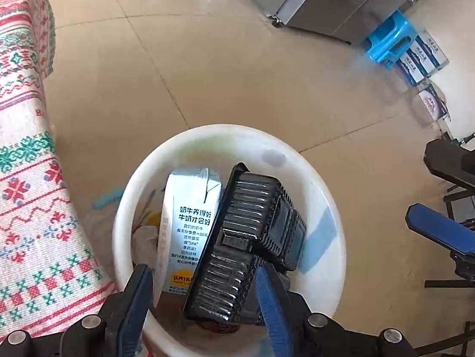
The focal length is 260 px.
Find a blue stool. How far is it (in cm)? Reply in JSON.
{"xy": [387, 40], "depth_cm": 125.3}
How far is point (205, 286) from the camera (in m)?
0.152
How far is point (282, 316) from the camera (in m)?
0.072
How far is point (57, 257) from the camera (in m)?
0.126
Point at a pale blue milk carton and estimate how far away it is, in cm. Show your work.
Pixel: (189, 231)
Endpoints: (159, 230), (206, 239)
Span in pixels = √((206 − 159)² + (239 − 230)²) = 48 px
Real span ≈ 3.0 cm
Depth = focal length × real span ÷ span in pixels = 260 × 3.0 ÷ 48 = 16.2 cm
